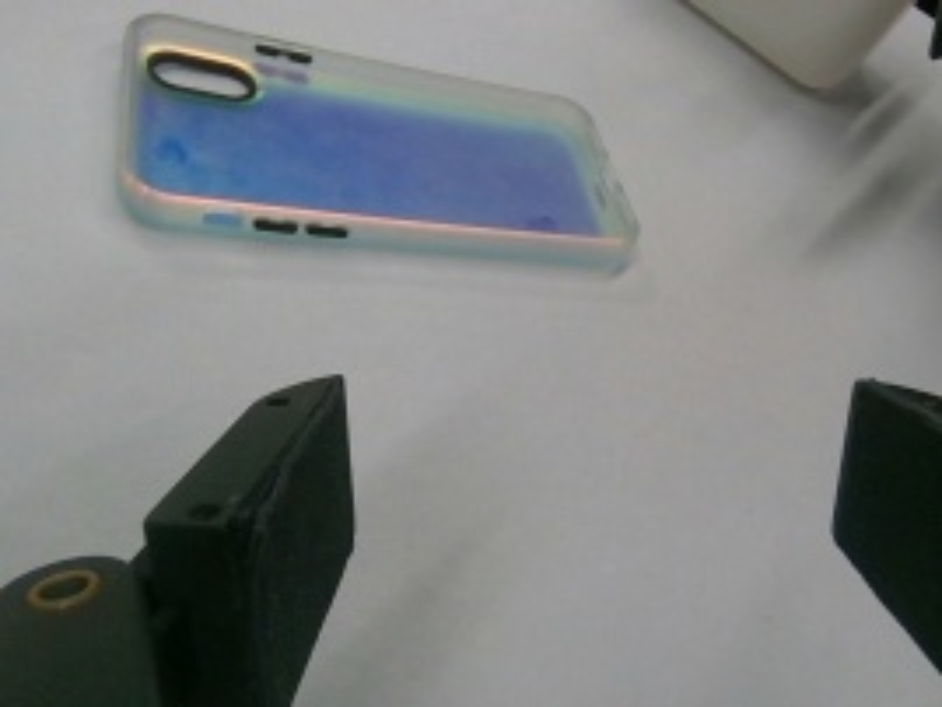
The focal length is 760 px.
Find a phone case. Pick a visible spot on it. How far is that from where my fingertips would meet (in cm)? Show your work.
Where the fingertips would meet: at (586, 433), depth ≈ 11.2 cm
Phone case: at (292, 145), depth ≈ 21.9 cm
Forward = object depth − fingertip depth = 21.9 − 11.2 = 10.7 cm
Right of the fingertips ≈ -7.5 cm
Down from the fingertips ≈ -8.2 cm
Distance = √(forward² + right² + down²) = √(10.7² + (-7.5)² + (-8.2)²) = 15.4 cm
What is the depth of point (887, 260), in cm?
30.4
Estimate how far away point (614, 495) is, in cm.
19.3
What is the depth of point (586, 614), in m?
0.17
